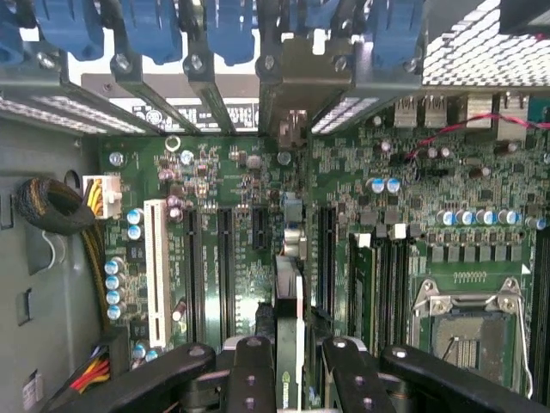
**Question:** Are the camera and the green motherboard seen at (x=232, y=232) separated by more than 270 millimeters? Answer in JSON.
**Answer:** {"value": false}

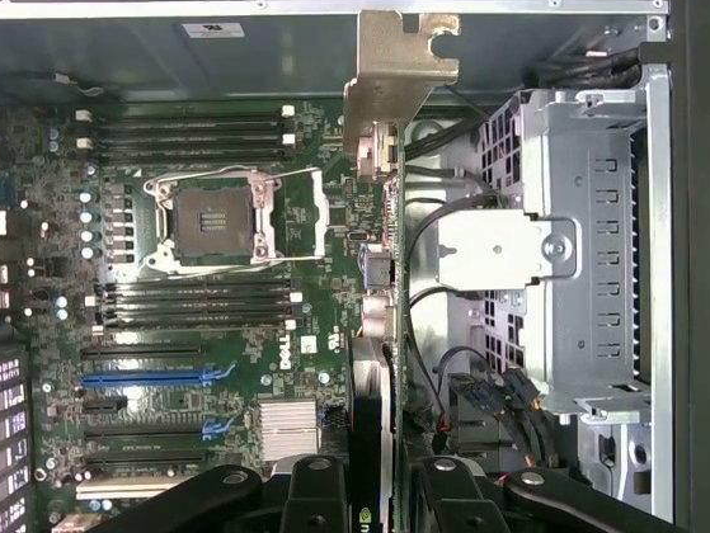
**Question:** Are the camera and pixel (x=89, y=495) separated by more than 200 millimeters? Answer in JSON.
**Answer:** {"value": true}

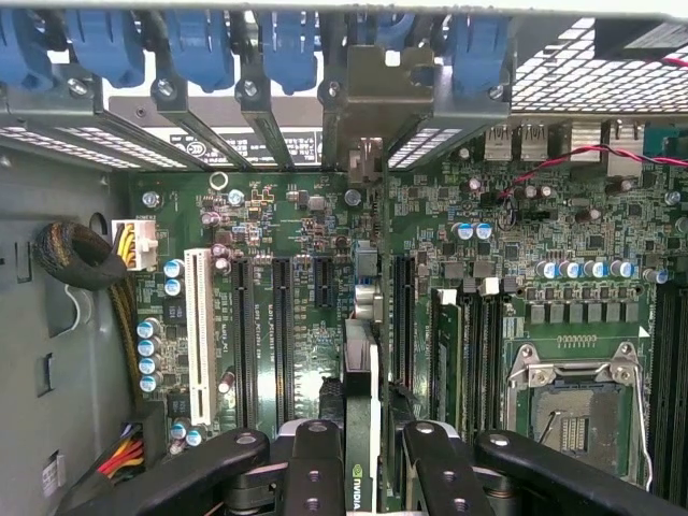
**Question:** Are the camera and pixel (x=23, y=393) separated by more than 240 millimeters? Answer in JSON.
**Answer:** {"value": false}

